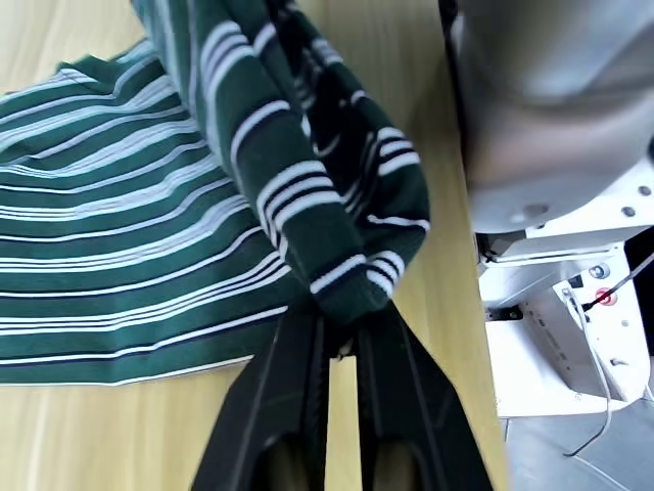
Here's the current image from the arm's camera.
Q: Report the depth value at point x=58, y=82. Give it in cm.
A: 19.9 cm.
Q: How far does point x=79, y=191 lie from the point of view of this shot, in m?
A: 0.178 m.
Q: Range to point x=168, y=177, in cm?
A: 16.9 cm.
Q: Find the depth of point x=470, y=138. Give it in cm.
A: 17.0 cm.
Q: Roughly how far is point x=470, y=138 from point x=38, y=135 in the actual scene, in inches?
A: 10.2 in.
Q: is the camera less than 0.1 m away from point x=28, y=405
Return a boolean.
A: False
